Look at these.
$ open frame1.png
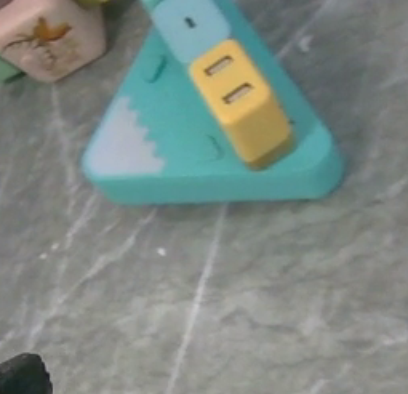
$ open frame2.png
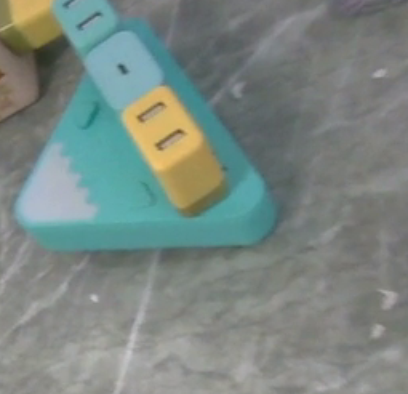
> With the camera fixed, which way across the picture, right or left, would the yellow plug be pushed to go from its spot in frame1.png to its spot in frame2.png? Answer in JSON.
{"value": "left"}
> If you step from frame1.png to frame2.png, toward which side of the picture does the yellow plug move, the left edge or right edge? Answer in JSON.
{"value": "left edge"}
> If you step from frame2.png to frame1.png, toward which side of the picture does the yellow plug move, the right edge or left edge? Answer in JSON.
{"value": "right edge"}
